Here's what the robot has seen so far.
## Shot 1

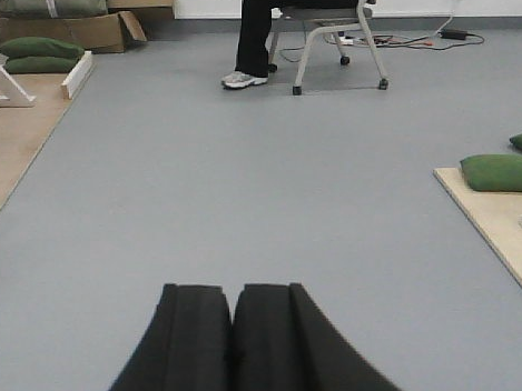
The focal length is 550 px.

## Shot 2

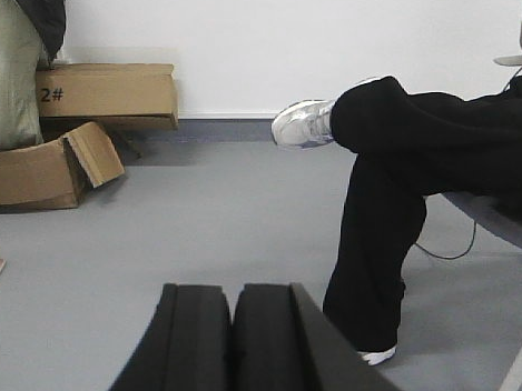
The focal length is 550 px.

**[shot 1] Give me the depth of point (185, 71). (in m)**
3.29 meters

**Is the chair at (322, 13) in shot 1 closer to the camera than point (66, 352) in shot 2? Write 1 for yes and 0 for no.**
0

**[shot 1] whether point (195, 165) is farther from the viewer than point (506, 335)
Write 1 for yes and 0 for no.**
1

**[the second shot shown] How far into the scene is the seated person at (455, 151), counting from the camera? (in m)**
0.88 meters

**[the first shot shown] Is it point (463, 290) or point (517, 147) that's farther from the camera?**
point (517, 147)

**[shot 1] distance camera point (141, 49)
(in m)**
3.71 meters

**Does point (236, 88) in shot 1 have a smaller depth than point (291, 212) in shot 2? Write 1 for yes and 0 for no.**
0

